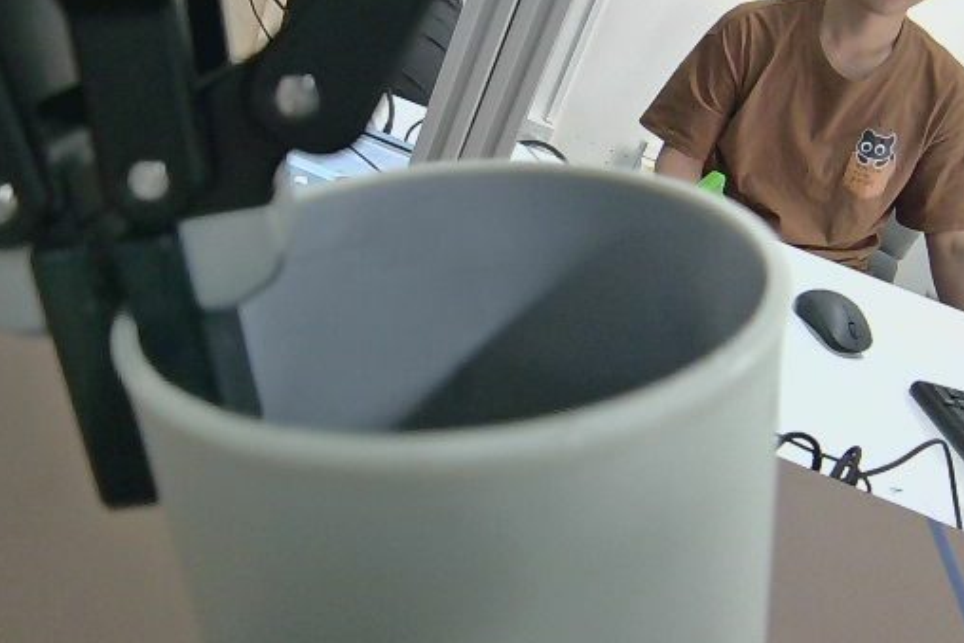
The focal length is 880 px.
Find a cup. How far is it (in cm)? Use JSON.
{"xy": [507, 458], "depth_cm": 8.2}
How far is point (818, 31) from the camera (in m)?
1.504
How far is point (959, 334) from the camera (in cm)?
117.9
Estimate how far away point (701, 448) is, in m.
0.091
